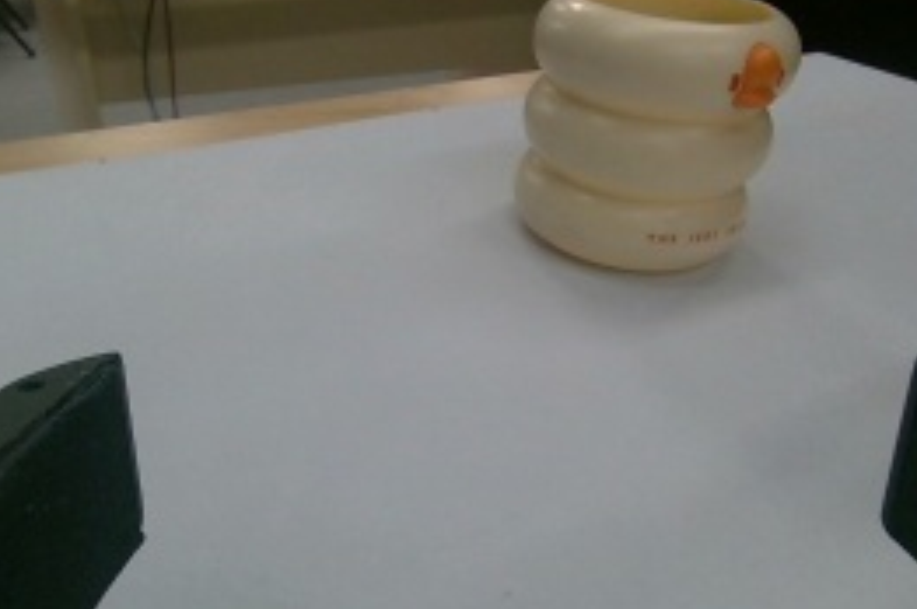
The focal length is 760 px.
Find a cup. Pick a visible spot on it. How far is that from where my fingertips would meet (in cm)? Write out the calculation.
Where the fingertips would meet: at (498, 382), depth ≈ 11.2 cm
Cup: at (670, 57), depth ≈ 26.7 cm
Ahead = object depth − fingertip depth = 26.7 − 11.2 = 15.5 cm
Right of the fingertips ≈ 7.4 cm
Down from the fingertips ≈ -11.2 cm
Distance = √(ahead² + right² + down²) = √(15.5² + 7.4² + (-11.2)²) = 20.5 cm
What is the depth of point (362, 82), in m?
1.63
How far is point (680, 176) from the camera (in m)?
0.29
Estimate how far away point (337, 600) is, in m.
0.19
